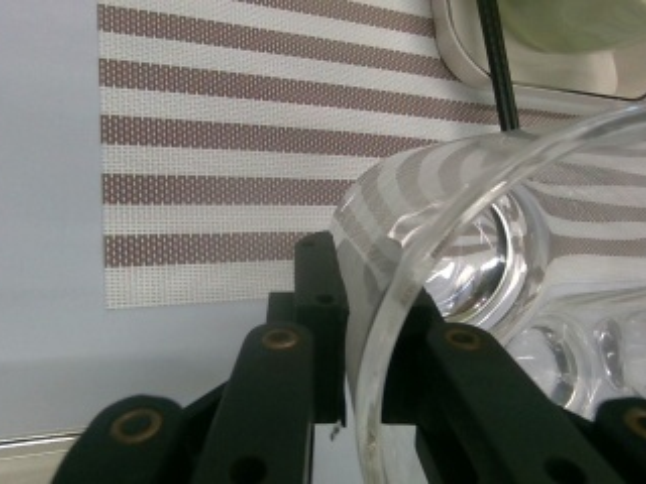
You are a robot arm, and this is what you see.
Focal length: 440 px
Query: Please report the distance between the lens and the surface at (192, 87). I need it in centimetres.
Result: 17.2 centimetres or so.
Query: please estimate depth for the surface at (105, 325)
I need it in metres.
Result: Looks like 0.145 metres.
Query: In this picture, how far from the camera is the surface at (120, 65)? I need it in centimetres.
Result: Its depth is about 16.1 centimetres.
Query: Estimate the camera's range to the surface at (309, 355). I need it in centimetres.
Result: 6.8 centimetres.
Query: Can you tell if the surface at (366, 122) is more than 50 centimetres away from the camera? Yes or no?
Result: No.
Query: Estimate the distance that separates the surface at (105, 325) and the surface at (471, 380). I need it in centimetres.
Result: Approximately 12.5 centimetres.
